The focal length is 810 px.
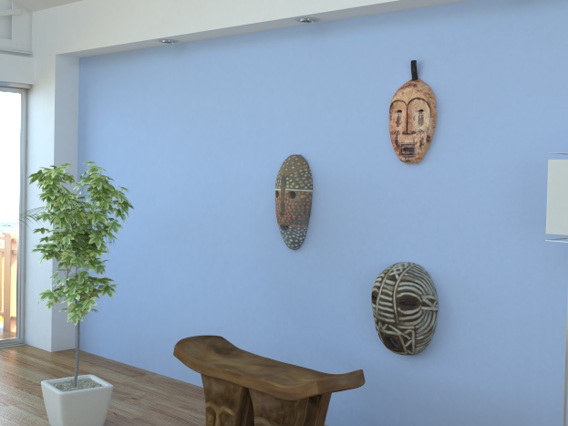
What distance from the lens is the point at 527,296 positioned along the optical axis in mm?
3607

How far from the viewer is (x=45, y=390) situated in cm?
428

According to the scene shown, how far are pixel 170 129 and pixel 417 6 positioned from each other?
6.62 ft

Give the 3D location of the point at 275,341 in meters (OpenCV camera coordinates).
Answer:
(-0.05, 0.74, 4.70)

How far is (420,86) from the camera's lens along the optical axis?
12.9ft

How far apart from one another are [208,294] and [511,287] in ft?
6.85

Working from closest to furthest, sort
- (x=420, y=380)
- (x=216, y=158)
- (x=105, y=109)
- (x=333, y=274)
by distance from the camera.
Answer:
(x=420, y=380) → (x=333, y=274) → (x=216, y=158) → (x=105, y=109)

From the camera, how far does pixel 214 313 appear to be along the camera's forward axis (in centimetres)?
506

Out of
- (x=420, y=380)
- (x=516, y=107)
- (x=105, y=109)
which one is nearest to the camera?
(x=516, y=107)

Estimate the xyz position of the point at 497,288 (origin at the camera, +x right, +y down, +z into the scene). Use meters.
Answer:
(0.98, 0.35, 3.71)

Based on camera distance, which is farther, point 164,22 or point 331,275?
point 164,22

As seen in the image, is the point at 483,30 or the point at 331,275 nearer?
the point at 483,30

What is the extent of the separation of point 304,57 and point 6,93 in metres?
2.74

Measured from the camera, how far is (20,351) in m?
6.03

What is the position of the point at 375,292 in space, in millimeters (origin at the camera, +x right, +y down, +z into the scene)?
(450, 391, 3999)

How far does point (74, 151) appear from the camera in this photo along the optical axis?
6.08 meters

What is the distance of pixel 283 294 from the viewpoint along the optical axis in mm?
4649

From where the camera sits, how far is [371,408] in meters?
4.23

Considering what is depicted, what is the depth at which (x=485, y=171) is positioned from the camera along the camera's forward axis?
374cm

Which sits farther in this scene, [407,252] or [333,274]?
[333,274]

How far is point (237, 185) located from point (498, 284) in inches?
71.0

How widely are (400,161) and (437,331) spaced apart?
0.86 meters

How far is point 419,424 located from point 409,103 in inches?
62.4
